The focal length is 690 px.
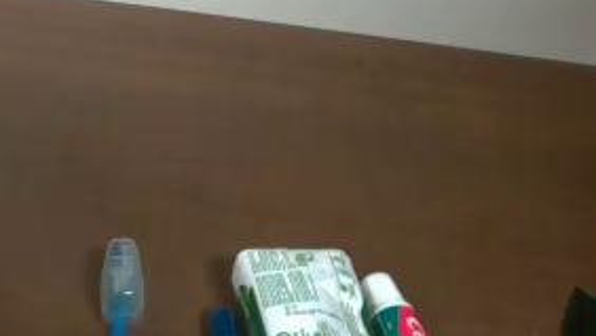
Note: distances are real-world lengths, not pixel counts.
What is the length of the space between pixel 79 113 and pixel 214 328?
0.201 m

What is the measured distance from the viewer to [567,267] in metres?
0.413

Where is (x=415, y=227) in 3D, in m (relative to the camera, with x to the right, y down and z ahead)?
(0.065, 0.033, 0.415)

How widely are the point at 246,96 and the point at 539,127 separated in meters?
0.220

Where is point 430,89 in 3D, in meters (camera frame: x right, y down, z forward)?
(0.102, -0.063, 0.565)

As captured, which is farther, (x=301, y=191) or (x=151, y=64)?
(x=151, y=64)

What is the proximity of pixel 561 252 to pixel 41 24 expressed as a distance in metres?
0.409

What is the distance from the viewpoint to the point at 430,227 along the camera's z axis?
418 mm

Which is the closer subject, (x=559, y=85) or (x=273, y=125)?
(x=273, y=125)

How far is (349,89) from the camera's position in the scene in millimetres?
539

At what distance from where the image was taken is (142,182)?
39.4cm

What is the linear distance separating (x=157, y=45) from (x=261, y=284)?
0.968 ft

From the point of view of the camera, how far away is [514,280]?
1.295 feet

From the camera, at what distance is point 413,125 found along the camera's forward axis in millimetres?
511

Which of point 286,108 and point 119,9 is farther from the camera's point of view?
point 119,9

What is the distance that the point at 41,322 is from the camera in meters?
0.299

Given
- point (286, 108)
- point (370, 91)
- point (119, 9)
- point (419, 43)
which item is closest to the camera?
point (286, 108)

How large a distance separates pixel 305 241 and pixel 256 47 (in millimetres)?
237

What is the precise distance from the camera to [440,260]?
394mm

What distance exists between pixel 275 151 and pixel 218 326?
6.39 inches

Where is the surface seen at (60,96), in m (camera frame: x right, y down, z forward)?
(-0.163, -0.048, 0.451)

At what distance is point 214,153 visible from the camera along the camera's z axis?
0.434 metres

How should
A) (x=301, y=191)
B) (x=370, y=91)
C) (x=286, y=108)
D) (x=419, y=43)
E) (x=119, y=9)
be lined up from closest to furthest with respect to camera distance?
1. (x=301, y=191)
2. (x=286, y=108)
3. (x=370, y=91)
4. (x=119, y=9)
5. (x=419, y=43)
